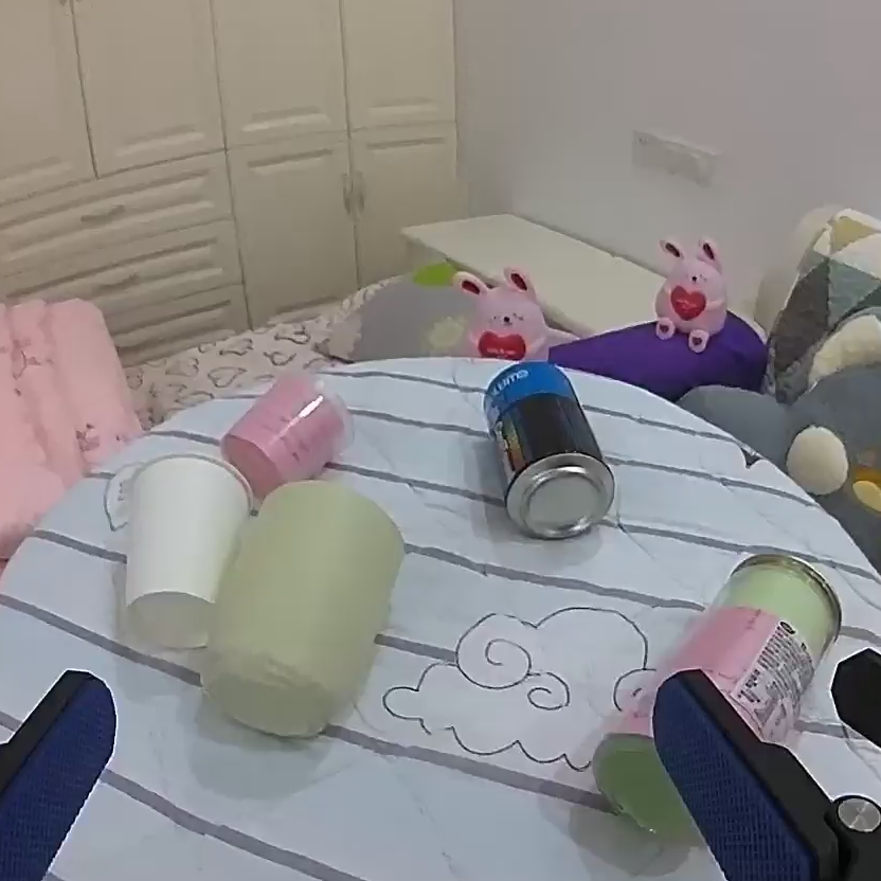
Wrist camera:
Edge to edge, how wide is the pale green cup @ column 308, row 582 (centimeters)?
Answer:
About 7.4 cm.
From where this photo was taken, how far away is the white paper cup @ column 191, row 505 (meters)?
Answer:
Approximately 0.326 m.
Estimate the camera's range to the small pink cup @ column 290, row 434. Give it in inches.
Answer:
Close to 15.8 in.
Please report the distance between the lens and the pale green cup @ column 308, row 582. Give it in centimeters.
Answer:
Looks like 27.7 cm.
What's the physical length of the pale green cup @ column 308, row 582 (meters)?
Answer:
About 0.119 m, I think.
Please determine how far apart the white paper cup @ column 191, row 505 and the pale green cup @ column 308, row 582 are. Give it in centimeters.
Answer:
They're about 8.9 cm apart.
